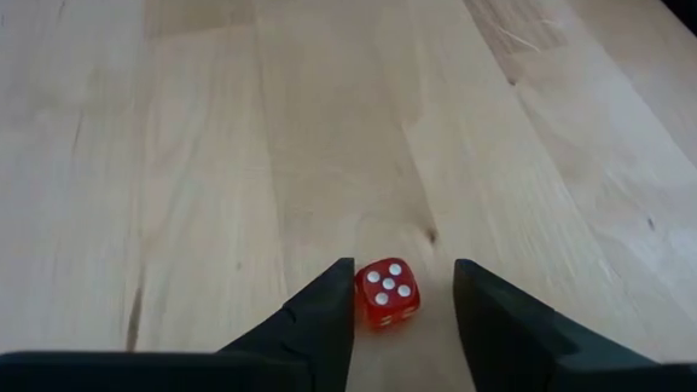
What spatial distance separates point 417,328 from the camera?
11.8 cm

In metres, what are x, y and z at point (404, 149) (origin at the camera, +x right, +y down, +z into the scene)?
(0.022, -0.018, 0.153)

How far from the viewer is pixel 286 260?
13.0cm

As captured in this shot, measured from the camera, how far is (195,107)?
164 mm

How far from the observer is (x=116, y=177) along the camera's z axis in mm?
147

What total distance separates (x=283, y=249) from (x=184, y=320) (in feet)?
0.12

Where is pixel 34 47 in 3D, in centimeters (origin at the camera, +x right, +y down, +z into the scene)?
(-14.1, -6.6, 18.2)

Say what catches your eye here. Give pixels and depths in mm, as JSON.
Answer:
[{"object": "small red die", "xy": [388, 293], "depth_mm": 113}]

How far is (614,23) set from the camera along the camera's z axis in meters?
0.19

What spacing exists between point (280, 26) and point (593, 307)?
17.5 centimetres

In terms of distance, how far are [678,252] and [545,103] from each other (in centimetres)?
7.5

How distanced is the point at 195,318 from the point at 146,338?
0.01 m

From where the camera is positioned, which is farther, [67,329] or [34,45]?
[34,45]

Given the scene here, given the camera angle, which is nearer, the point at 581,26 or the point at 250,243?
the point at 250,243

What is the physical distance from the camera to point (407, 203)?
140 millimetres

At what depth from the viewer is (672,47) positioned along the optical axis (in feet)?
0.60

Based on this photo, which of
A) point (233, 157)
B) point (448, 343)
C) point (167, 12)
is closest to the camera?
point (448, 343)

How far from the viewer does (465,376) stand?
0.11 meters
